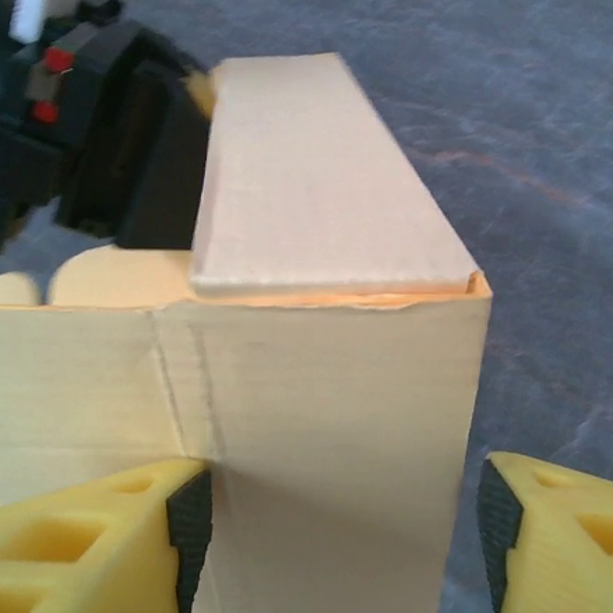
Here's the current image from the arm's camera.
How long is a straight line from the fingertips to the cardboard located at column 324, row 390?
roughly 23 millimetres
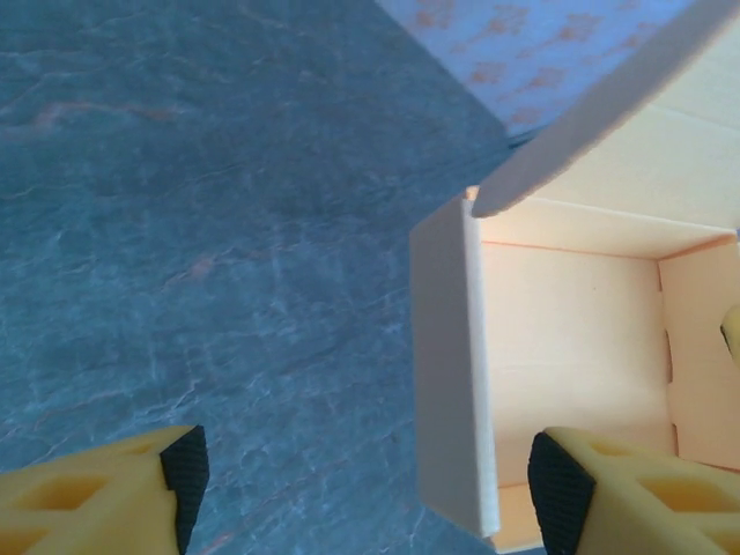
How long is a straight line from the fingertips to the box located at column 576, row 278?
roughly 158 millimetres
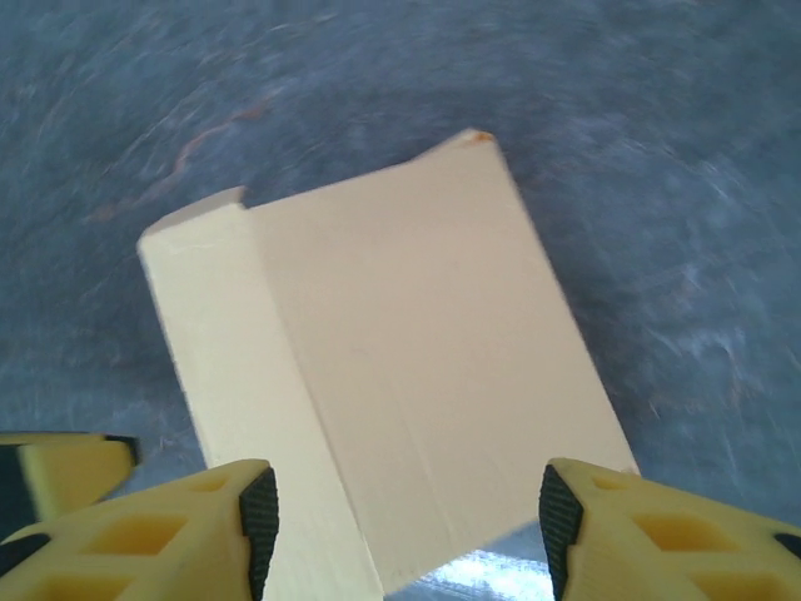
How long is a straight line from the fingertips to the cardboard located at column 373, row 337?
roughly 84 millimetres
